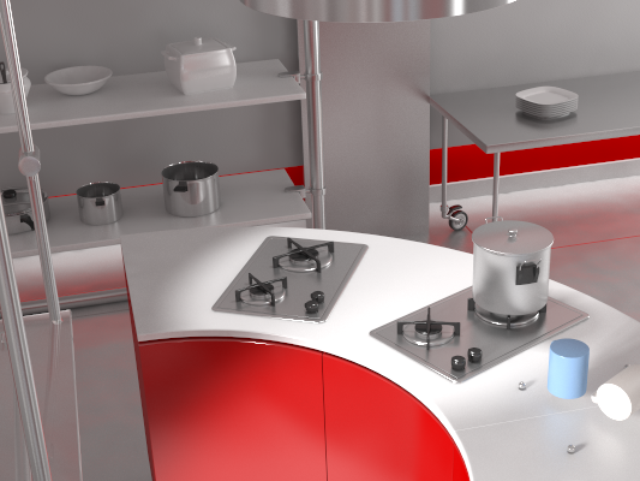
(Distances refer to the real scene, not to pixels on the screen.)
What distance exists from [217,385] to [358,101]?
238 centimetres

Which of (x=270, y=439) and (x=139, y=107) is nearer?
(x=270, y=439)

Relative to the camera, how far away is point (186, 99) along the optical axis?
4150 millimetres

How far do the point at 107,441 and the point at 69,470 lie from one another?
291 cm

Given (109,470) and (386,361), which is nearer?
(386,361)

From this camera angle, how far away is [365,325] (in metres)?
2.57

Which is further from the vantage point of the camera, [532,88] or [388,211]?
[388,211]

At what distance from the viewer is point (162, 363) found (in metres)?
2.61

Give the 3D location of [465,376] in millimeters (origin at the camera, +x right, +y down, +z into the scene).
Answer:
(317, 298, 2335)

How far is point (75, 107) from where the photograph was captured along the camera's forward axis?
4.11m

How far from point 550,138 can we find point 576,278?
70cm

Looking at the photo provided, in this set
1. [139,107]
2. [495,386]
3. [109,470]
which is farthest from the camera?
[139,107]

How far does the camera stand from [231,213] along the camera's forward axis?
173 inches

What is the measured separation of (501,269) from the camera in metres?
2.46

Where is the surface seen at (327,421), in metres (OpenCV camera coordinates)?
(0.02, 0.44, 2.59)

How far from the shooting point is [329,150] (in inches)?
191

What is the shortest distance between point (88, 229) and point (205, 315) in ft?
5.94

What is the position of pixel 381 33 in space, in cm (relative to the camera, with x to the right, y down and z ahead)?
(27, -91, 468)

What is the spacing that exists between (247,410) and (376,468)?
0.36 metres

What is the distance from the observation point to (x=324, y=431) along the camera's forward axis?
8.54ft

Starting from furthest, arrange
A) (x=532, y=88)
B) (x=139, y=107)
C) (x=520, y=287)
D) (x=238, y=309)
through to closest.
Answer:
(x=532, y=88)
(x=139, y=107)
(x=238, y=309)
(x=520, y=287)

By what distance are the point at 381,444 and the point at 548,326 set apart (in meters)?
0.48

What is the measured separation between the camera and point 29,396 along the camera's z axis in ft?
2.09
